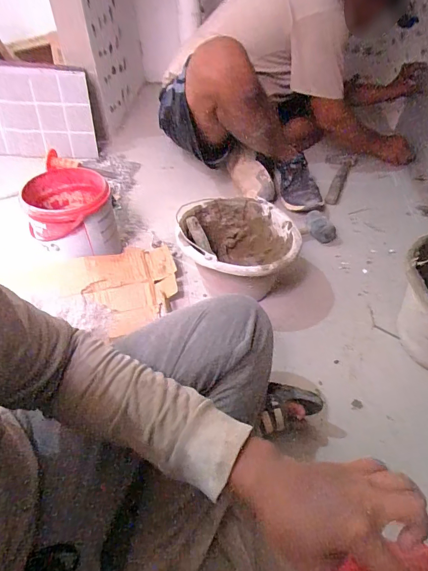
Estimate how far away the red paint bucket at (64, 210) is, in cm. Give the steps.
Edge pixels: (54, 150), (55, 253)
Physical size: about 23.2 cm
Apparent size = sqrt((55 - 54)^2 + (253 - 150)^2) = 103 px
Focal length: about 370 px
Depth = focal length * physical size / apparent size = 370 * 23.2 / 103 = 83.3 cm
